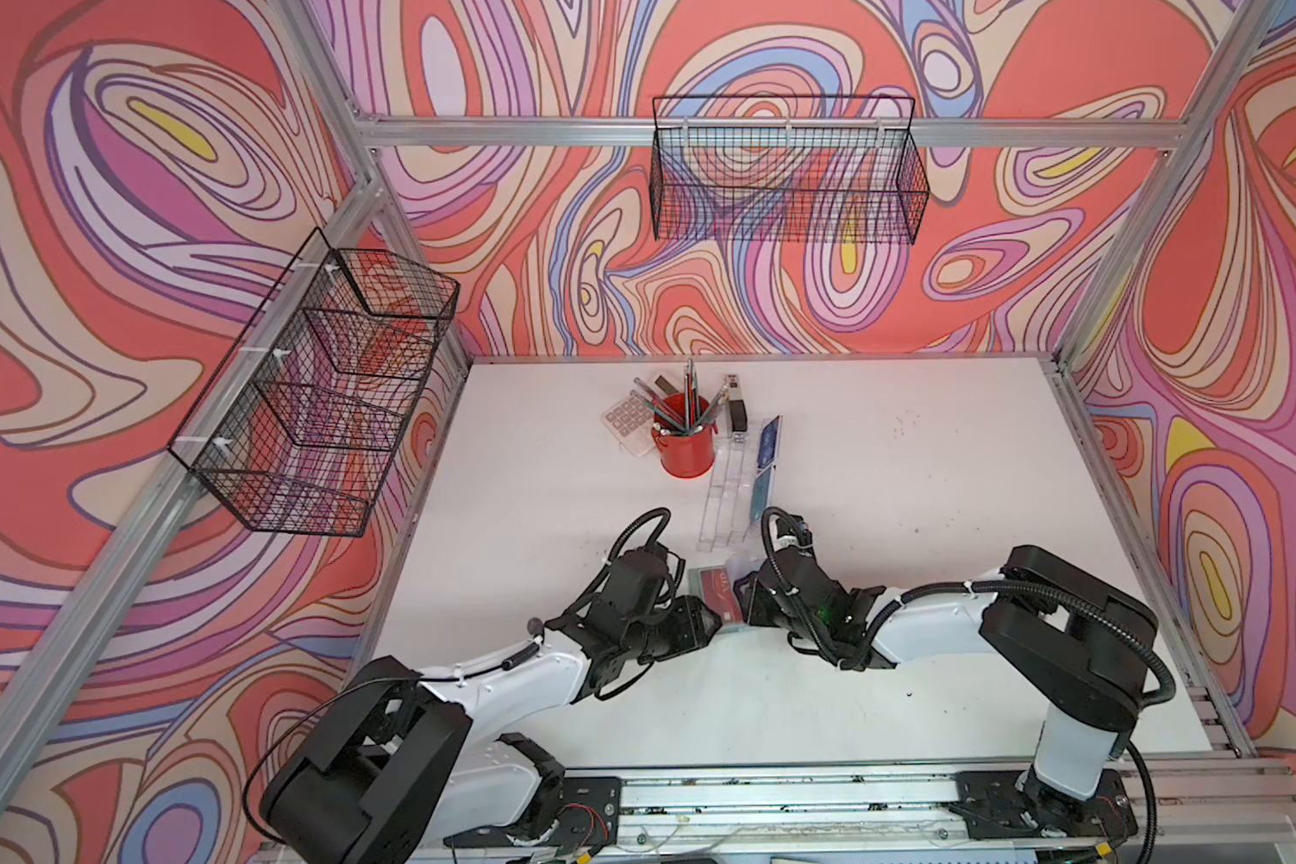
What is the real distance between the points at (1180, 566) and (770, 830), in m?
0.73
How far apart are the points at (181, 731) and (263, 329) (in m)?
0.43
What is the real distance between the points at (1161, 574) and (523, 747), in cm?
96.2
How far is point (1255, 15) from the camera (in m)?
0.80
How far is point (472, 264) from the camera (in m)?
1.11
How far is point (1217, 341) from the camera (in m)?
0.88
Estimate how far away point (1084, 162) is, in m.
1.00
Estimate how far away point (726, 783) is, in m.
0.78
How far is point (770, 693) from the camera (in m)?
0.84
